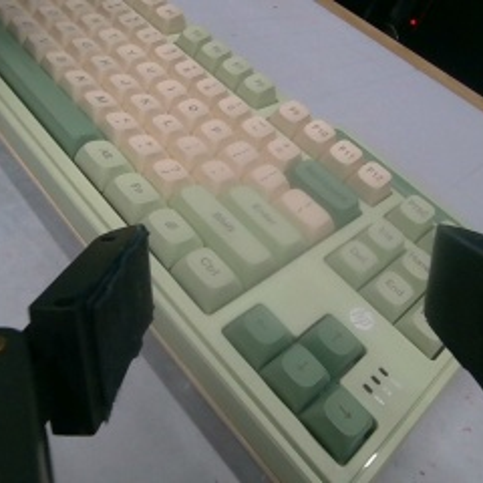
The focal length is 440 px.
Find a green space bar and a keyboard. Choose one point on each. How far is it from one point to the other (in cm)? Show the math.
Green space bar: at (65, 119), depth ≈ 19.3 cm
Keyboard: at (155, 133), depth ≈ 20.6 cm
Difference in the image plane ≈ 3.8 cm
Depth difference = 20.6 − 19.3 = 1.3 cm
Distance = √(difference in the image plane² + depth difference²) = √(3.8² + 1.3²) = 4.0 cm
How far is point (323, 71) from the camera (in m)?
0.374
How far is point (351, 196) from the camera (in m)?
0.202
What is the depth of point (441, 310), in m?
0.095
